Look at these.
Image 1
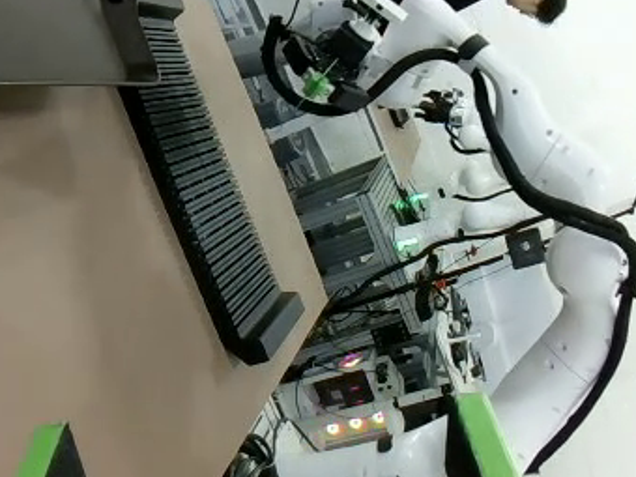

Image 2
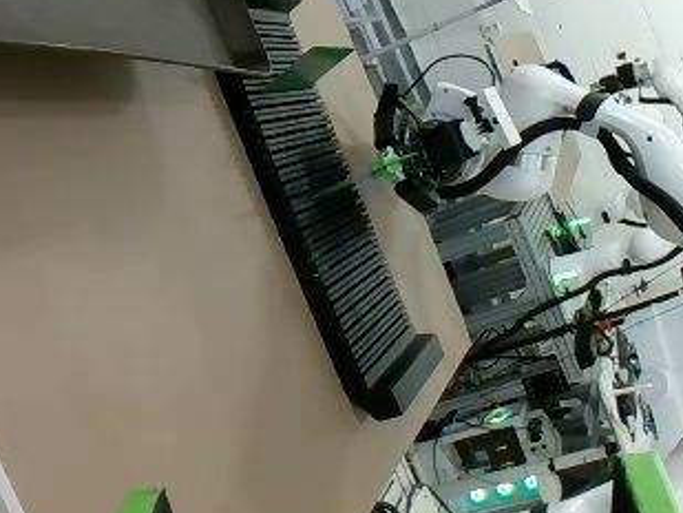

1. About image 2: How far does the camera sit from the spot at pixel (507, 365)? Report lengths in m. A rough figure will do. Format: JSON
{"estimate_m": 3.0}
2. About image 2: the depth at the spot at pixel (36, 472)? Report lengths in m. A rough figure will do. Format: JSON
{"estimate_m": 0.4}
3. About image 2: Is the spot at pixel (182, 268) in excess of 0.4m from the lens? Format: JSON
{"estimate": true}
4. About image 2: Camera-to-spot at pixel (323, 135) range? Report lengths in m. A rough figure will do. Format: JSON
{"estimate_m": 0.9}
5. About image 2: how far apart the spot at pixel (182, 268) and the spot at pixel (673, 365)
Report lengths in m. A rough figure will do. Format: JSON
{"estimate_m": 2.6}
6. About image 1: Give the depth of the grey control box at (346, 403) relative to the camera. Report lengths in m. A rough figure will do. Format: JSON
{"estimate_m": 3.1}
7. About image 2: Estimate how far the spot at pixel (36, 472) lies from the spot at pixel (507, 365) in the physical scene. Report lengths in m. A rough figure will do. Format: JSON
{"estimate_m": 2.7}
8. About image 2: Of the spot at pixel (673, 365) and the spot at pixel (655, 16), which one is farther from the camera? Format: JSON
{"estimate": "spot at pixel (655, 16)"}
